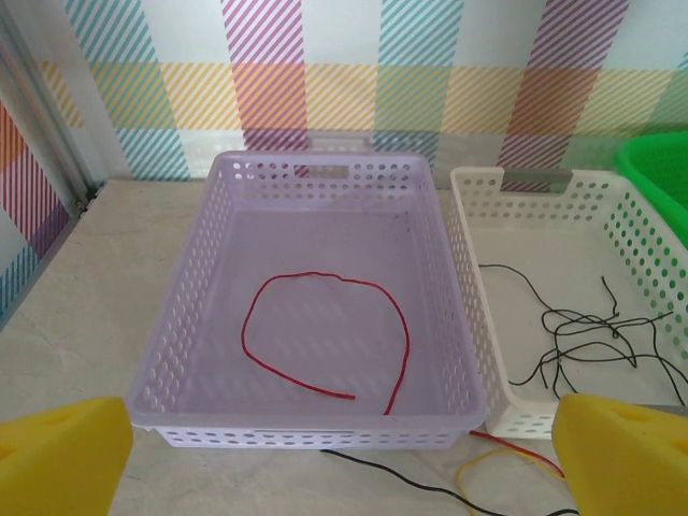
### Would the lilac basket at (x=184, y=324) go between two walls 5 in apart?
nope

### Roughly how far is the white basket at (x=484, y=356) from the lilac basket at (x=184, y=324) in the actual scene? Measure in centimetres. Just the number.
26.5

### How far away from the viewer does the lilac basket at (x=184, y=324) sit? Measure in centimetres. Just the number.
38.8

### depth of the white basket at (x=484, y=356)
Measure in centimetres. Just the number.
34.4

